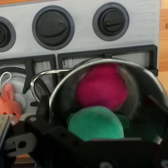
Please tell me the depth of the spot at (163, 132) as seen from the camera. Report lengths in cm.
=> roughly 13.6 cm
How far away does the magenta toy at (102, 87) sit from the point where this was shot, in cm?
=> roughly 20.2 cm
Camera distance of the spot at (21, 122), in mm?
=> roughly 113 mm
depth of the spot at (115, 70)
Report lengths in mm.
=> roughly 206 mm
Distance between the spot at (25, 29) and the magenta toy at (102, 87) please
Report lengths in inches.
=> roughly 5.5 in
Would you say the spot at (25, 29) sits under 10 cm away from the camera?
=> no
